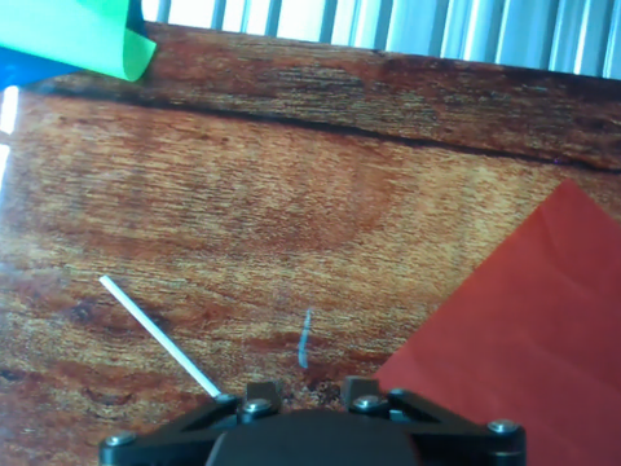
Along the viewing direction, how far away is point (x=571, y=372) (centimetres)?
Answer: 41.8 centimetres.
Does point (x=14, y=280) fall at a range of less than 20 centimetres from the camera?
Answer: No.
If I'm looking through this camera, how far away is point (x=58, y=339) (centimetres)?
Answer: 43.6 centimetres.
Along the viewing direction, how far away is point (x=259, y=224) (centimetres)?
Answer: 42.8 centimetres.
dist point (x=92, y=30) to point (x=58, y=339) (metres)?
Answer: 0.224 metres.
